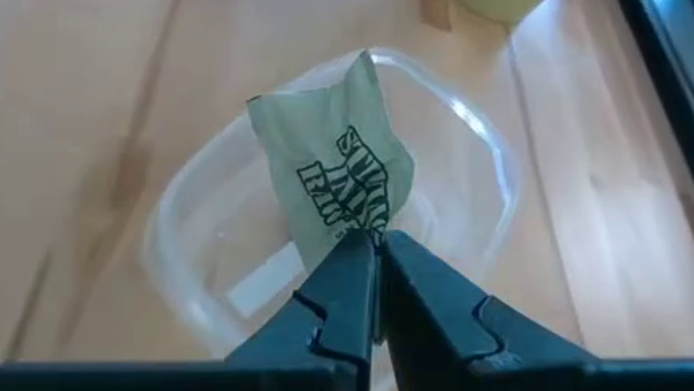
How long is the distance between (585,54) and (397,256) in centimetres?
36.1

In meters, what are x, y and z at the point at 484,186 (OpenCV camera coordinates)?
(0.072, -0.005, 0.276)

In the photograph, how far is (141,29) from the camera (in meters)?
0.24

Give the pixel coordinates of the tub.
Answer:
(470, 155)

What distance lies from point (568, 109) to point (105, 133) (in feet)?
0.92

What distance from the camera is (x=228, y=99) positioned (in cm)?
23.9

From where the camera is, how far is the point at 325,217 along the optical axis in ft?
0.38

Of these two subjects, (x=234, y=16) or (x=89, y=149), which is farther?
(x=234, y=16)

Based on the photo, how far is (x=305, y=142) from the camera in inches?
4.62

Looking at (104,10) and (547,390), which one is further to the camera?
(104,10)

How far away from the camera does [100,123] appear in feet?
0.68

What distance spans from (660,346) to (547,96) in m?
0.16

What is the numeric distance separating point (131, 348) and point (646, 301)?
251 millimetres

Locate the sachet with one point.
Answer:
(352, 223)

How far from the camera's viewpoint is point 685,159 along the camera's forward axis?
1.206 feet

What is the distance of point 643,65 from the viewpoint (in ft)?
1.37

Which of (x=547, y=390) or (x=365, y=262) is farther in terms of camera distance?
(x=365, y=262)

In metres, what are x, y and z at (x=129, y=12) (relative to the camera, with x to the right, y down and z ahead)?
(-0.102, -0.086, 0.242)

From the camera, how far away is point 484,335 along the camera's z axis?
6.6 centimetres
